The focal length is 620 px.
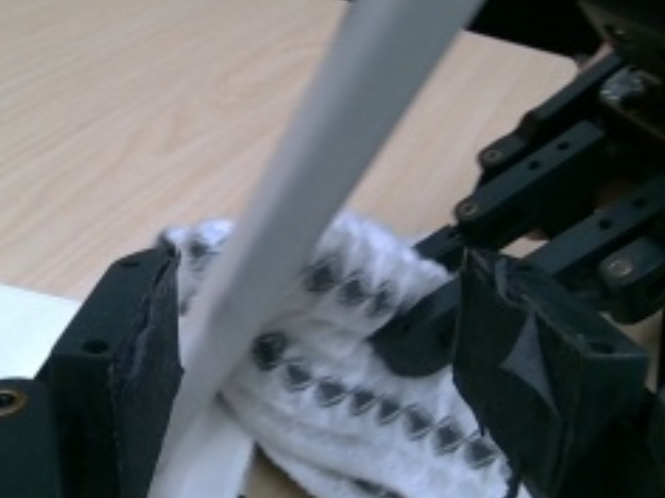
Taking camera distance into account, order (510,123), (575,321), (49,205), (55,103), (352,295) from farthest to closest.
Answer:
(510,123) → (55,103) → (49,205) → (352,295) → (575,321)

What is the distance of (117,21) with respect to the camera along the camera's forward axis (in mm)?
448

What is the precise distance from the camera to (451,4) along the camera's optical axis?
0.094m

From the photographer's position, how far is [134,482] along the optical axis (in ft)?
0.255

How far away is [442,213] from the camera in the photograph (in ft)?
1.008

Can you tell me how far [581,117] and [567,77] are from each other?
27.9 centimetres

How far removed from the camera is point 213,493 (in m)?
0.163

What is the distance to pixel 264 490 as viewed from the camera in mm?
179

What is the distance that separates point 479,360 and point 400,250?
0.266 ft

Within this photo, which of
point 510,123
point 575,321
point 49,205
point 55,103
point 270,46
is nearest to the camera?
point 575,321

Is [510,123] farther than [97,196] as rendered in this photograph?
Yes

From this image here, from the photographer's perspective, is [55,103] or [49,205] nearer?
[49,205]

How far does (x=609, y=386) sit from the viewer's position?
0.247 feet

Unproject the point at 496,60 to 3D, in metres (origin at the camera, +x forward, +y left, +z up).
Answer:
(0.473, -0.120, 0.139)

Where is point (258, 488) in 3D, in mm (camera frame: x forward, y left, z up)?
(180, 22, -71)

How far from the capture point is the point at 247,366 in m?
0.173

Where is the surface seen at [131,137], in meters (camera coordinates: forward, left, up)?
(0.322, 0.108, 0.060)

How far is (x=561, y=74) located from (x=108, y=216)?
351 millimetres

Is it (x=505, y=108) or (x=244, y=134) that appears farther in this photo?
(x=505, y=108)

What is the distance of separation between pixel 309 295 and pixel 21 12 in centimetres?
40.0

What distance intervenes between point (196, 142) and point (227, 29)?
0.172 m

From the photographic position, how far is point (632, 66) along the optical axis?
0.183 meters

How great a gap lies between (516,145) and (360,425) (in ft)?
0.345
